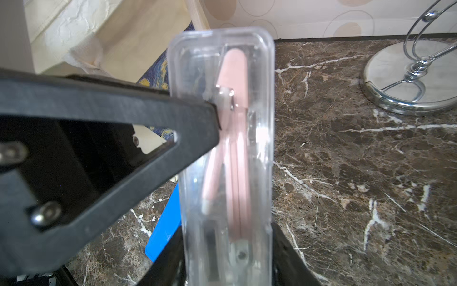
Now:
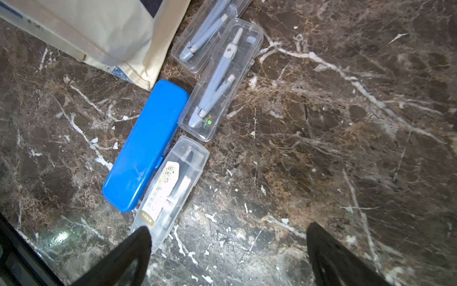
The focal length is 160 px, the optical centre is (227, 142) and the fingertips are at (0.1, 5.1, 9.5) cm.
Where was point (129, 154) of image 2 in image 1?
[162, 224]
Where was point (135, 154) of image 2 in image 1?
[165, 224]
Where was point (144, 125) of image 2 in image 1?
[171, 206]
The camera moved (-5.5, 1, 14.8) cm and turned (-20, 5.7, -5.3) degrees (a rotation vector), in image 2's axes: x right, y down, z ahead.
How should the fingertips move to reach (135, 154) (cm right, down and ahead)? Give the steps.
Same point in image 1: (165, 224)
Lens distortion: small, but non-square pixels can throw off triangulation
Estimated depth ≈ 19.7 cm
Right of the camera = (x - centre x) · depth / focal length = (135 - 227) · 19.7 / 160 = -11.3 cm
Down from the camera = (y - centre y) · depth / focal length = (154 - 142) · 19.7 / 160 = 1.5 cm
From the fingertips = (right, down, depth) - fingertips = (-11.3, 1.5, 19.7) - (0.1, 5.1, 9.5) = (-11.4, -3.6, 10.2) cm
Is that point where the fingertips would close? no
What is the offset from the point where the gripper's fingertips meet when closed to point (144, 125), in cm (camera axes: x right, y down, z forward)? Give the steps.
Same point in image 1: (171, 206)
Lens distortion: small, but non-square pixels can throw off triangulation
Estimated depth ≈ 19.9 cm
Right of the camera = (x - centre x) · depth / focal length = (144 - 227) · 19.9 / 160 = -10.3 cm
Down from the camera = (y - centre y) · depth / focal length = (125 - 142) · 19.9 / 160 = -2.1 cm
From the fingertips = (right, down, depth) - fingertips = (-10.3, -2.1, 19.9) - (0.1, 5.1, 9.5) = (-10.4, -7.2, 10.4) cm
Is that point where the fingertips would close? no
